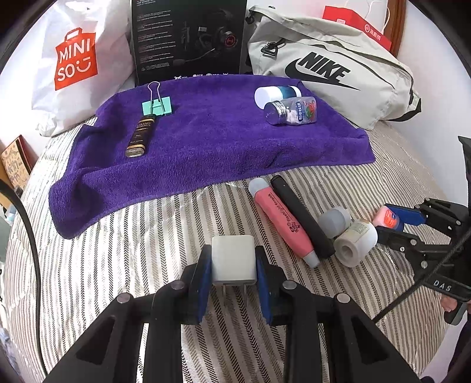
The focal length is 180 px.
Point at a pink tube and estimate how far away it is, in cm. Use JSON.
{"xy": [283, 221], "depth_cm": 13.3}
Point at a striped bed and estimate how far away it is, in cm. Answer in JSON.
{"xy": [118, 250], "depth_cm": 12.1}
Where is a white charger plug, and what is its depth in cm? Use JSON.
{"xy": [233, 261], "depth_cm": 9.9}
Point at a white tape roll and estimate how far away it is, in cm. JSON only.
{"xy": [355, 243], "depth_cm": 10.8}
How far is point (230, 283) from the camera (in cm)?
9.8
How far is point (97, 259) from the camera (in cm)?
11.4
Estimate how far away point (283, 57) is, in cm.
25.5
